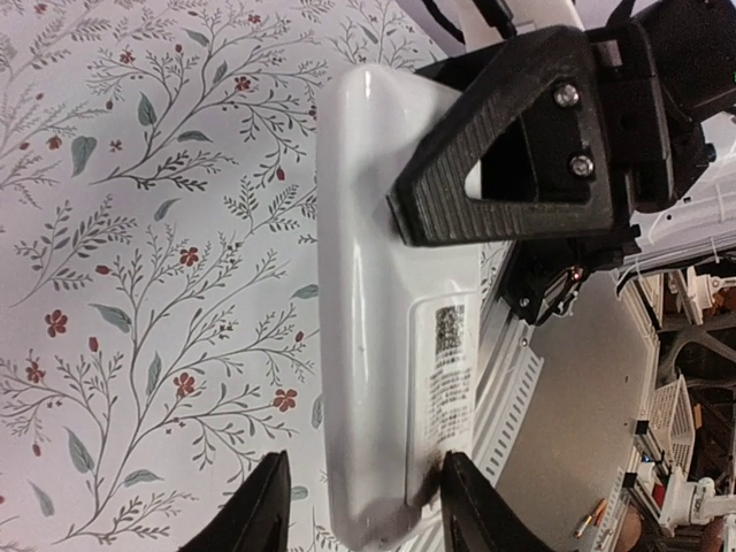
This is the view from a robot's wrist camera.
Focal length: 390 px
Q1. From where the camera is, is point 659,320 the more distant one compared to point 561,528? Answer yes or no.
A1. yes

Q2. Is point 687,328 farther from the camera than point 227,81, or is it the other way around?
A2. point 687,328

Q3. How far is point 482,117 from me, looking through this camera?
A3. about 8.1 cm

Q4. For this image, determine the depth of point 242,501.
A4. about 6.7 cm

